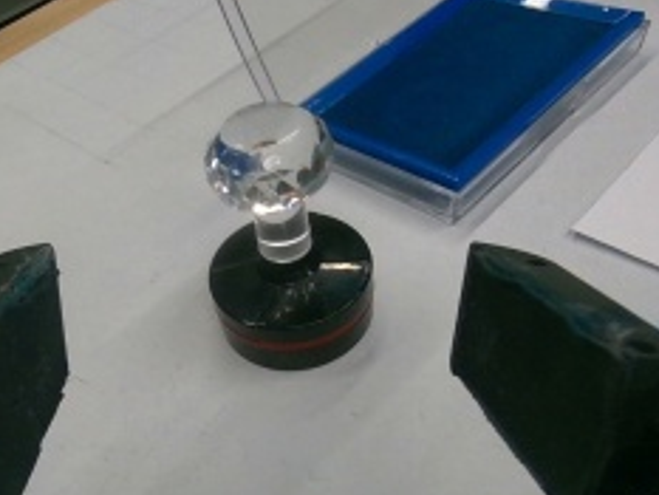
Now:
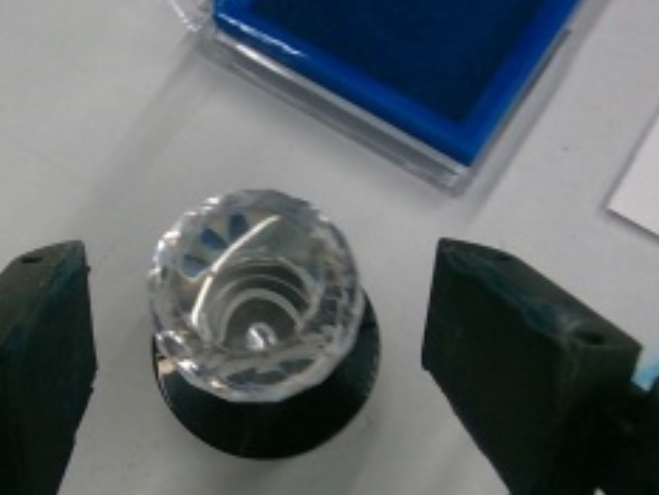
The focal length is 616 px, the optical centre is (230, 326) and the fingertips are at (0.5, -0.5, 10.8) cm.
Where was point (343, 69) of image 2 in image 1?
[376, 142]
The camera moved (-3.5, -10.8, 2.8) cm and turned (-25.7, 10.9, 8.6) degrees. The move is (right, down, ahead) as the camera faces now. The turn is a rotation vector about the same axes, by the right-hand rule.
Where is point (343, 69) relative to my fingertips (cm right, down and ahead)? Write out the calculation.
Match in image 1: (376, 142)
Lens distortion: small
Without the rotation = (376, 142) rotated by (25.7, -10.9, -8.6) degrees = (218, -242)
Disparity in y = -242 - 69 = -311 px
Pixels from centre = -242 - 326 = -568 px
Depth = (focal length * move down - pixels from centre * move ahead) / disparity = (616 * (-10.8) - (-568) * 2.8) / (-311) = (-6652.8 - (-1590.4)) / (-311) = -5062.4 / (-311) = 16.3 cm
Right of the camera = (x - centre x) * depth / focal length = (343 - 230) * 16.3 / 616 = 3.0 cm
Down from the camera = (y - centre y) * depth / focal length = (69 - 326) * 16.3 / 616 = -6.8 cm
Offset = (right, down, depth) - fingertips = (3.0, -6.8, 16.3) - (0.5, -0.5, 10.8) = (2.5, -6.3, 5.5) cm
Between the fingers? no
